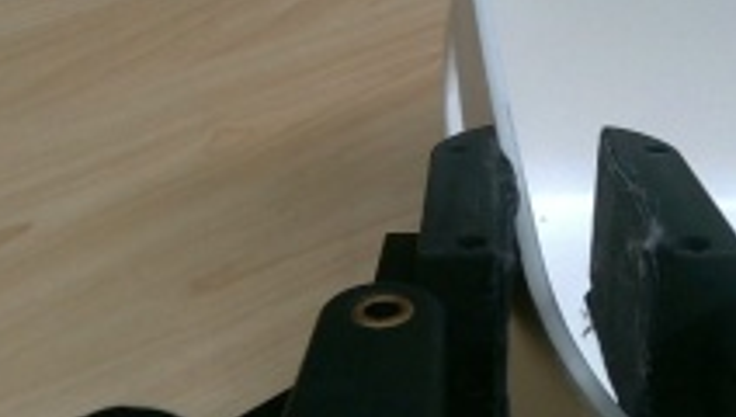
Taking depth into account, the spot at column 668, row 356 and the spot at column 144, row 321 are 204 mm apart.
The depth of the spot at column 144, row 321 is 250 mm.
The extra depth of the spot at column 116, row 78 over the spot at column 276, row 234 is 52 mm.
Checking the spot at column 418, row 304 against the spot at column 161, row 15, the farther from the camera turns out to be the spot at column 161, row 15.
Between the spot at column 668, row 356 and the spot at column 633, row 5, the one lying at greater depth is the spot at column 633, row 5.
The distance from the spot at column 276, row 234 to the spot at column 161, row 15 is 138 mm.
